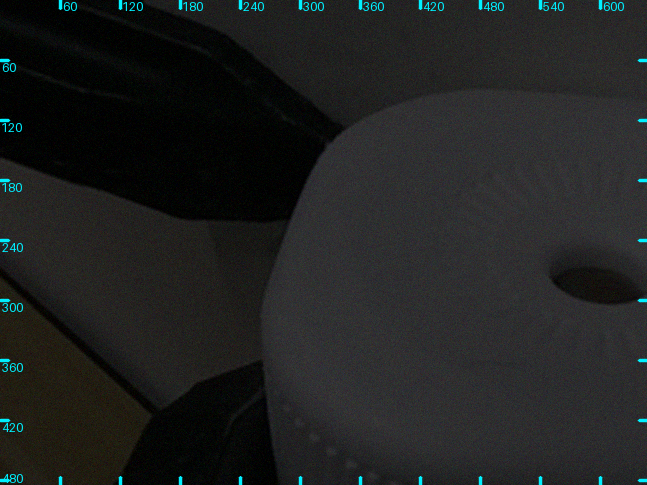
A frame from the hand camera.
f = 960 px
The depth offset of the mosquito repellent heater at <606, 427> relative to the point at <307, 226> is -22 millimetres.
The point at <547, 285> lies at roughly 79 millimetres from the camera.
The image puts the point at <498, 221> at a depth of 87 millimetres.
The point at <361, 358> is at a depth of 70 millimetres.
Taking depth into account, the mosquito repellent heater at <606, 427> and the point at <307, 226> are 33 millimetres apart.
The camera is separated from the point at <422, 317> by 74 millimetres.
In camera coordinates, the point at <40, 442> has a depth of 386 millimetres.
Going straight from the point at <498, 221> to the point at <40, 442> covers 332 millimetres.
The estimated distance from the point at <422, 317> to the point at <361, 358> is 6 millimetres.
